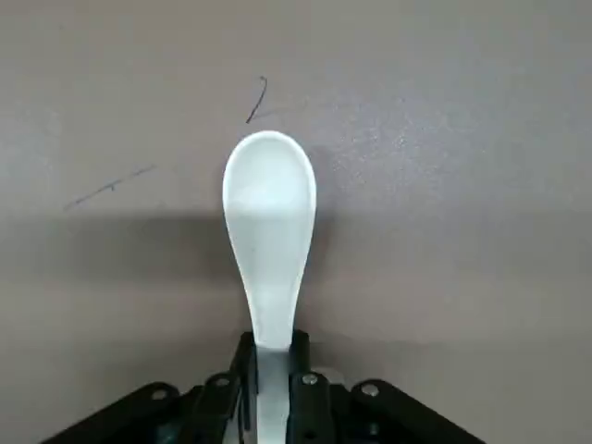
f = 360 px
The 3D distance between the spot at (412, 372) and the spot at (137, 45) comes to 181 mm.
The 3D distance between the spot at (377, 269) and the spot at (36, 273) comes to 147 mm.
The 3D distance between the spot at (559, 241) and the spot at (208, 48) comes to 168 mm.
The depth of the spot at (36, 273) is 154 mm.
